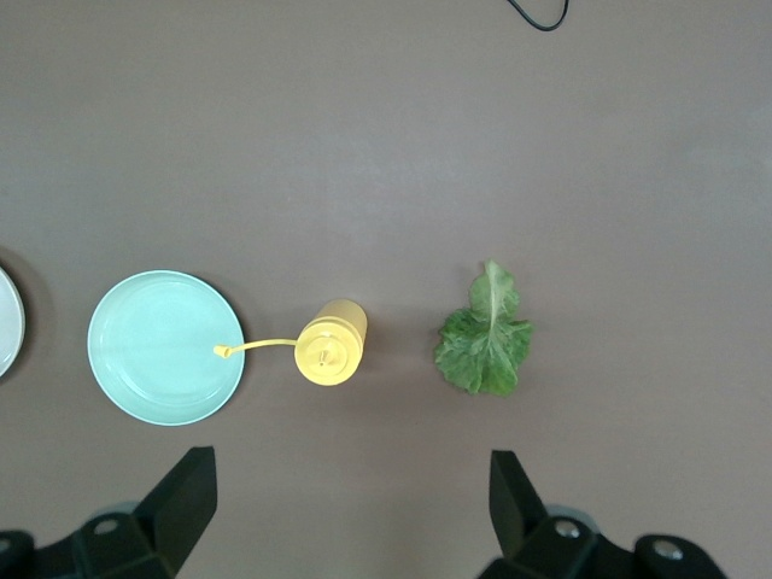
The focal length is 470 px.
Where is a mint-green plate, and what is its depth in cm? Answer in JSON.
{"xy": [157, 326], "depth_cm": 59.5}
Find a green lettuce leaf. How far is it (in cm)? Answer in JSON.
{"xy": [480, 350], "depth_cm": 58.8}
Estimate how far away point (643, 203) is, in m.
0.579
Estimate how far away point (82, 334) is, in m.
0.606
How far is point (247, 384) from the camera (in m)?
0.611
